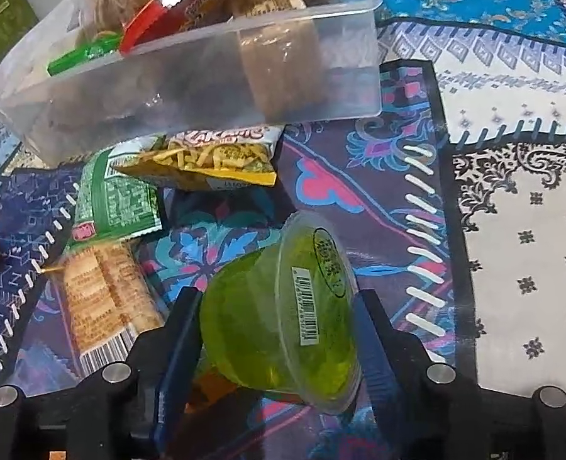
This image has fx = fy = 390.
The surface at <34, 240> or the cracker pack located at <104, 292>: which one is nearer the camera? Write "N/A" for anything that's not in the picture.

the cracker pack located at <104, 292>

Guess how far the yellow snack bag located at <211, 160> is from the lens. Write "N/A" for anything that's not in the picture.

15.0cm

Point to a green packet, then give the depth in cm. Write "N/A" for anything that's not in the picture.

<117, 198>, 18.4cm

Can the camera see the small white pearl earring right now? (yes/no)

no

What depth would a depth sensor at the camera report for the surface at <14, 282>?

19.0cm

